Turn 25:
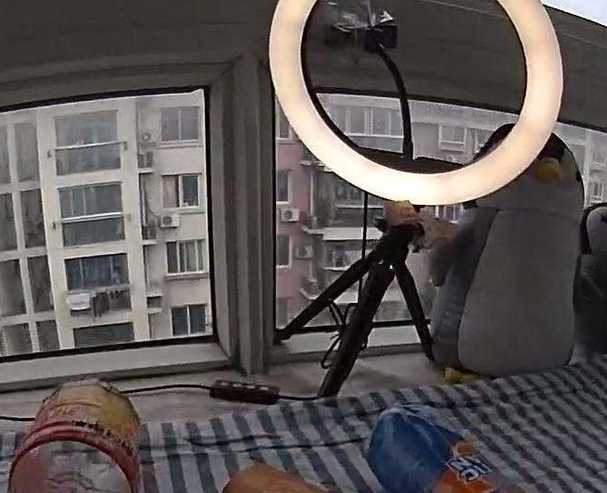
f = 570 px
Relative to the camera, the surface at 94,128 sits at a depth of 58 centimeters.
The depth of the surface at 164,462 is 42 centimeters.
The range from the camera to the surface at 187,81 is 58 centimeters.
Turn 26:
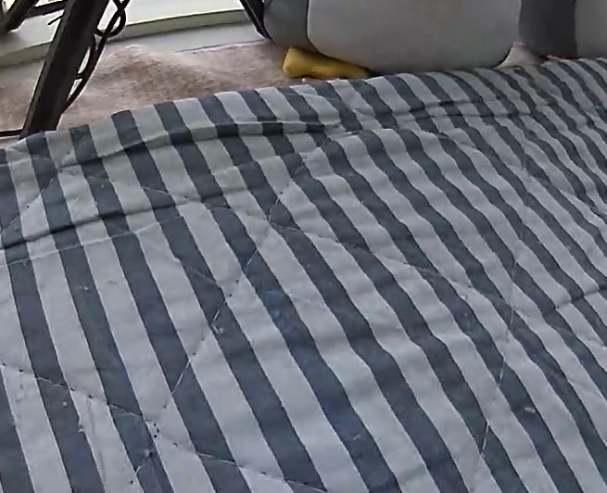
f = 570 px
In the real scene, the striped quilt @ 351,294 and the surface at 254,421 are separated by 7 centimeters, point to point.
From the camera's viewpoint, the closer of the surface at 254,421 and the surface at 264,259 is the surface at 254,421.
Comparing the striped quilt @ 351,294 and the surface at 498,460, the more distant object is the striped quilt @ 351,294.
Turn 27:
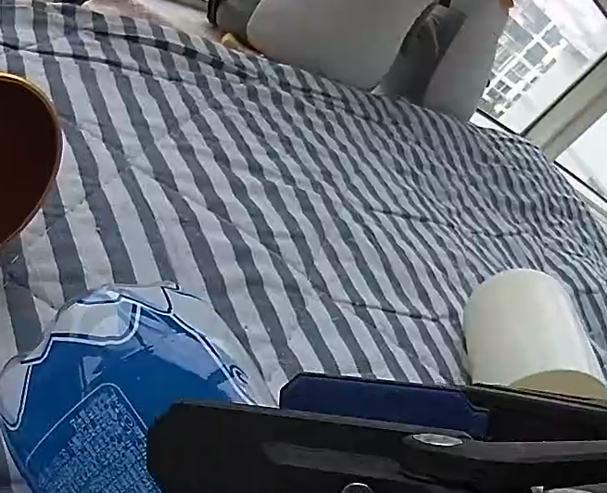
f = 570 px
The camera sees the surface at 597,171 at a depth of 126 centimeters.
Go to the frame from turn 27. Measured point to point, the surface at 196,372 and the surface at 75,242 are 12 centimeters apart.
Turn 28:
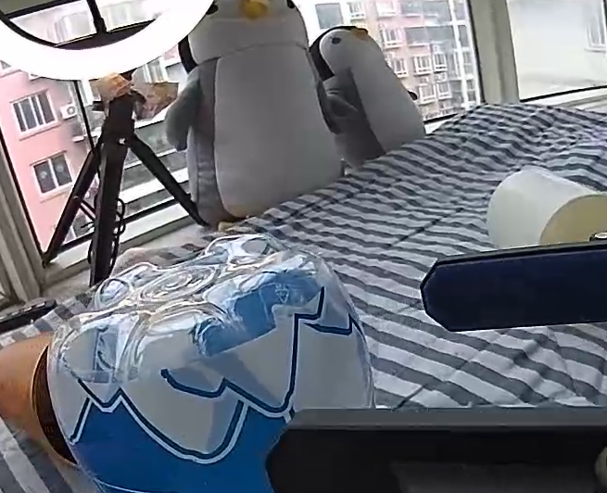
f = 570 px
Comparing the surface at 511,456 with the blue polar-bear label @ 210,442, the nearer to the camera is the surface at 511,456.
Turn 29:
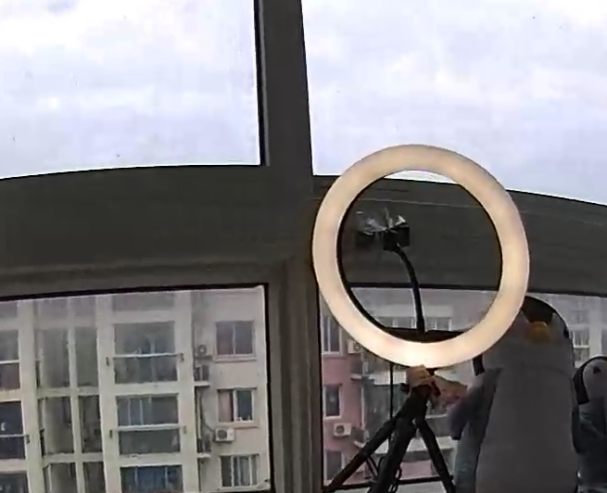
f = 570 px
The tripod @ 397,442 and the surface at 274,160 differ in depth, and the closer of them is the tripod @ 397,442.
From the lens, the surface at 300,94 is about 80 centimeters away.
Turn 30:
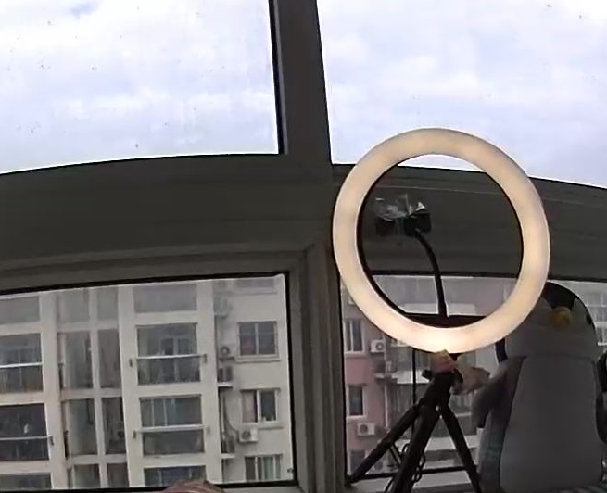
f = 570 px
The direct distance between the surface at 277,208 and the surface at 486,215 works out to 29 centimeters.
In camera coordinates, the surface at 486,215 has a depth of 78 centimeters.
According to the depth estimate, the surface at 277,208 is 74 centimeters from the camera.
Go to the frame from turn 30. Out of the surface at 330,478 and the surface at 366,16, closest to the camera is the surface at 330,478.
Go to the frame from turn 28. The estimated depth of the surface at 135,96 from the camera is 54 centimeters.
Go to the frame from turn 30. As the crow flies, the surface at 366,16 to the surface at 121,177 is 48 centimeters.
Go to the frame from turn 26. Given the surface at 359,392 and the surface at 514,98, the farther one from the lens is the surface at 514,98.
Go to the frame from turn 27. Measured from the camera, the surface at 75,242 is 22 centimeters away.
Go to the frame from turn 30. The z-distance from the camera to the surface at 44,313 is 73 centimeters.
